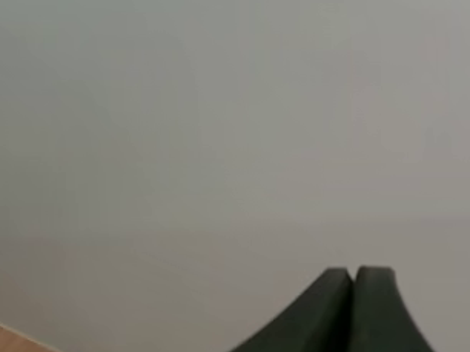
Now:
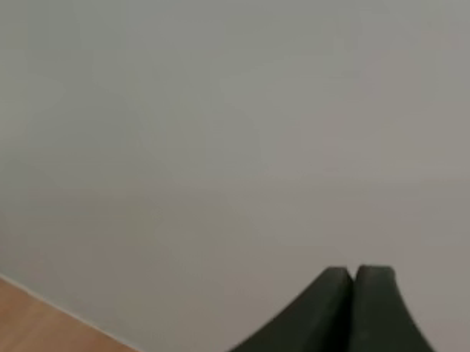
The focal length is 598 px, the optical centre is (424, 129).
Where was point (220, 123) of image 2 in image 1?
[175, 177]
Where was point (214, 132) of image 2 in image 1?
[170, 184]
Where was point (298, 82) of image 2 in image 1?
[241, 146]
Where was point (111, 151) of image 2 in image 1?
[78, 199]
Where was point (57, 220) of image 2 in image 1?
[25, 258]
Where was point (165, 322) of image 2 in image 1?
[124, 344]
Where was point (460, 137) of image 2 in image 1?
[373, 189]
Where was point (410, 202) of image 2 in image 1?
[336, 239]
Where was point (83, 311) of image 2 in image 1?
[47, 337]
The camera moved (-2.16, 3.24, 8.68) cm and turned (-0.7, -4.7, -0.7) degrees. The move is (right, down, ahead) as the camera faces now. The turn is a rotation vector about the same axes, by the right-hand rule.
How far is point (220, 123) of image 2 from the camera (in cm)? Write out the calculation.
In image 1: (175, 177)
Lens distortion: small
Corrected for the turn = (175, 177) rotated by (0.7, 4.7, 0.7) degrees = (230, 166)
Parallax in y = 166 - 123 = 43 px
Pixels from centre = 166 - 129 = 37 px
Depth = (focal length × move down - pixels from centre × move ahead) / parallax = (598 × 3.24 - 37 × 8.68) / 43 = (1937.52 - 321.16) / 43 = 1616.36 / 43 = 37.6 cm
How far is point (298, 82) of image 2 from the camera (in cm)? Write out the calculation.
In image 1: (241, 146)
Lens distortion: small
Corrected for the turn = (241, 146) rotated by (0.7, 4.7, 0.7) degrees = (293, 137)
Parallax in y = 137 - 82 = 55 px
Pixels from centre = 137 - 129 = 8 px
Depth = (focal length × move down - pixels from centre × move ahead) / parallax = (598 × 3.24 - 8 × 8.68) / 55 = (1937.52 - 69.44) / 55 = 1868.08 / 55 = 34.0 cm
